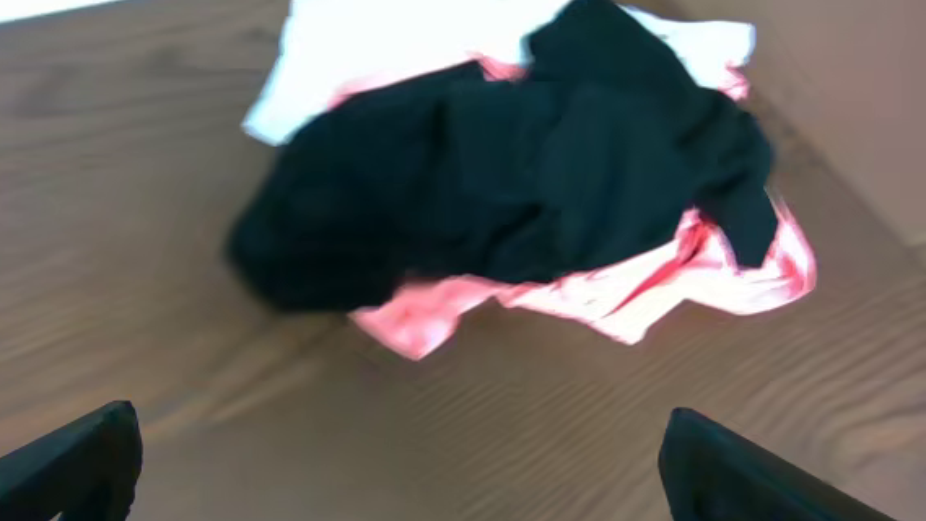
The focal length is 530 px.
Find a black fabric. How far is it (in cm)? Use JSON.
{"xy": [523, 181], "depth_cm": 25.8}
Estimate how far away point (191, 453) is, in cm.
27.8
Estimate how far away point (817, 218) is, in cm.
39.5
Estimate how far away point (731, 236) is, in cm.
31.5
